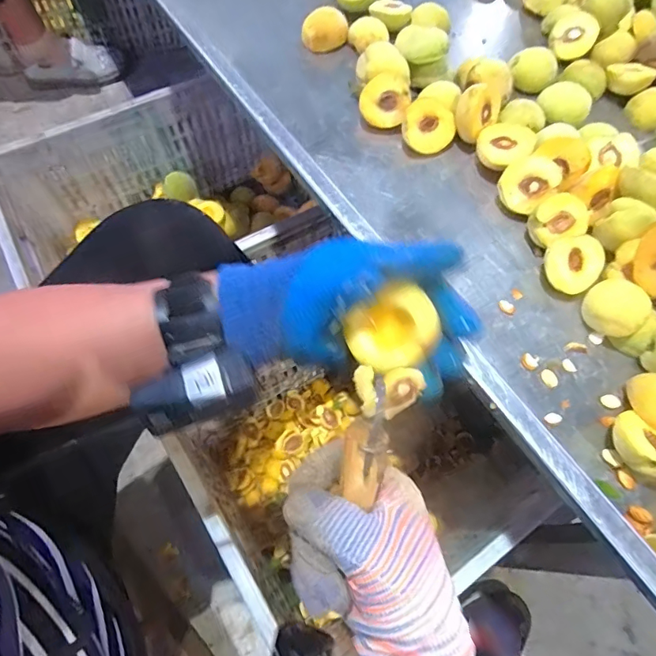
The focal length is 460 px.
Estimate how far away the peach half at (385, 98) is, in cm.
55.4
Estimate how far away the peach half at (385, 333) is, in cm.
29.7
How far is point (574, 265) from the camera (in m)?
0.45
